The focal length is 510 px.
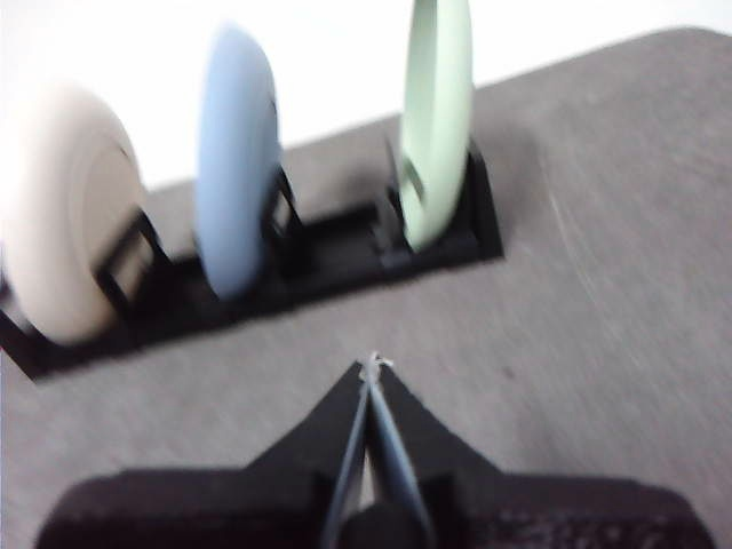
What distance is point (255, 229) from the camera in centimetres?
36.5

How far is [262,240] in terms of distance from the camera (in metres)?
0.38

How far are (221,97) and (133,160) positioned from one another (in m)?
0.18

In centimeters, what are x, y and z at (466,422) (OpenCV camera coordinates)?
(4.8, 7.8, 27.0)

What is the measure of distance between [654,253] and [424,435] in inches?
11.74

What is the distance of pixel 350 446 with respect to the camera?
0.09 metres

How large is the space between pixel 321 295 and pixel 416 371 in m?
0.12

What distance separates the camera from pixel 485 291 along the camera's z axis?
353mm

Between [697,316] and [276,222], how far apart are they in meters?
0.29

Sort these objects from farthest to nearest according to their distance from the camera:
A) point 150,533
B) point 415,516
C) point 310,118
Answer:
point 310,118, point 415,516, point 150,533

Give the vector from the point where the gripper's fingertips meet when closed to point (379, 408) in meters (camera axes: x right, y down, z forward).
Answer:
(0.001, 0.001, -0.030)

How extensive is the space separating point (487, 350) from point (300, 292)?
0.15 m

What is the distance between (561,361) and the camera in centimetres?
28.4

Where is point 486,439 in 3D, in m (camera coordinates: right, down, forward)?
(0.056, 0.084, 0.259)

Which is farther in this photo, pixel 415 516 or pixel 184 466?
pixel 184 466

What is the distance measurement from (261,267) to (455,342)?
16.2cm

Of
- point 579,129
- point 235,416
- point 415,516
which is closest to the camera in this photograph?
point 415,516

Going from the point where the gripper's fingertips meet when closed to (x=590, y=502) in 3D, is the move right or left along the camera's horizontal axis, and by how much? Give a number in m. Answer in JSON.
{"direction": "right", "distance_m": 0.023}

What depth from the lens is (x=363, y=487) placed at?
0.818 feet

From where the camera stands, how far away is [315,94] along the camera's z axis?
70.0 centimetres

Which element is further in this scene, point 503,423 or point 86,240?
point 86,240

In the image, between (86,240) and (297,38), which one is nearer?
(86,240)

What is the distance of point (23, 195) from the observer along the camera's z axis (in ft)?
1.06

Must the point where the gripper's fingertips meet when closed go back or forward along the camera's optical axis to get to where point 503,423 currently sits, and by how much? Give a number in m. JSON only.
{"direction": "forward", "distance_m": 0.130}

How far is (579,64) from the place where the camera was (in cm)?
66.9

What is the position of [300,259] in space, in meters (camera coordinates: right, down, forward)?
(-0.066, -0.012, 0.453)

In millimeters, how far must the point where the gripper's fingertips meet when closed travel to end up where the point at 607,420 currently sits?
165
